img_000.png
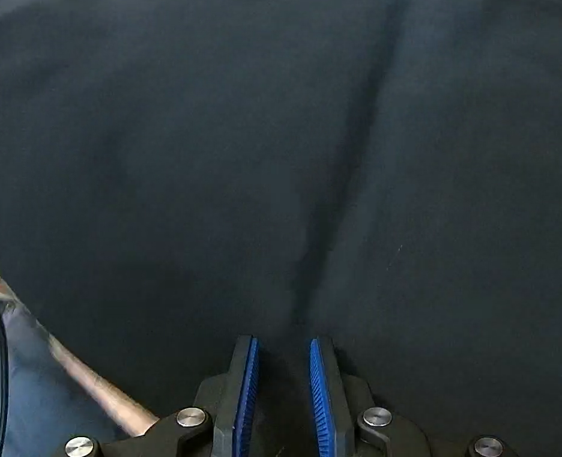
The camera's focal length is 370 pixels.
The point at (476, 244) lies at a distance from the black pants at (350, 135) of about 6.1cm.
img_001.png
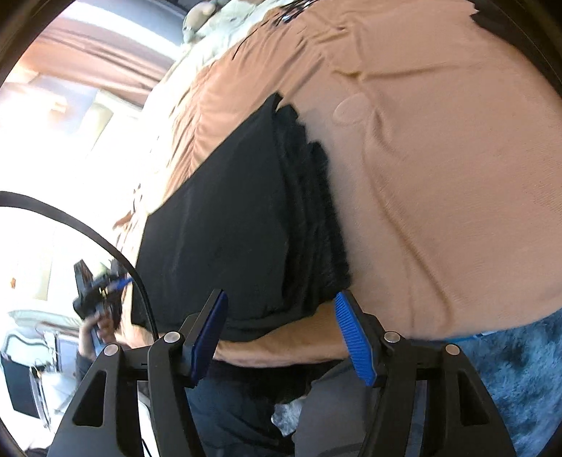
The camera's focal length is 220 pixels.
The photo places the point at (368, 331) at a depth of 7.7cm.
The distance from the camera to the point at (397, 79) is 21.6cm.
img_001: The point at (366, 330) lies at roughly 7.8cm from the camera.
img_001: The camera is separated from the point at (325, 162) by 25.2cm.
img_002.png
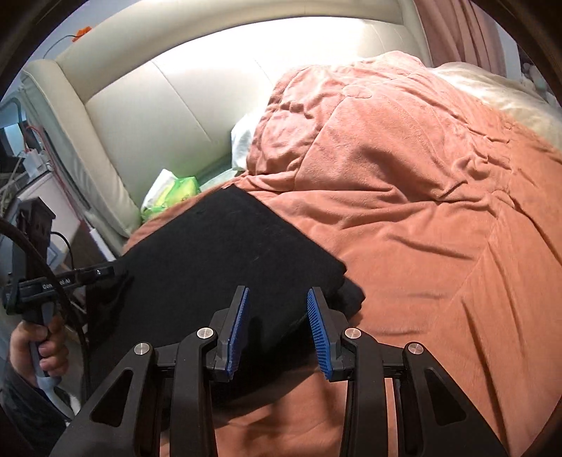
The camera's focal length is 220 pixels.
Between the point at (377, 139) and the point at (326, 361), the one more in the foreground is the point at (326, 361).
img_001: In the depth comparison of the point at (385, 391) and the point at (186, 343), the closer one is the point at (385, 391).
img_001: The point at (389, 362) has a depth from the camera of 6.1cm.
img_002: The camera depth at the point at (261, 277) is 14.7cm.
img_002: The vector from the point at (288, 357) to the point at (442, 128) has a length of 27.7cm.
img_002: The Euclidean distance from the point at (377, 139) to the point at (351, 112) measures 4.8cm.
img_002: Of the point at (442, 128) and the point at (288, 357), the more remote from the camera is the point at (442, 128).
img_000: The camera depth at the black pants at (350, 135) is 13.9cm.
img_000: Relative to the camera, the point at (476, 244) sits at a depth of 11.6cm.
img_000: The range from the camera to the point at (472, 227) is 11.8cm.
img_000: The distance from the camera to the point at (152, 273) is 13.8cm.
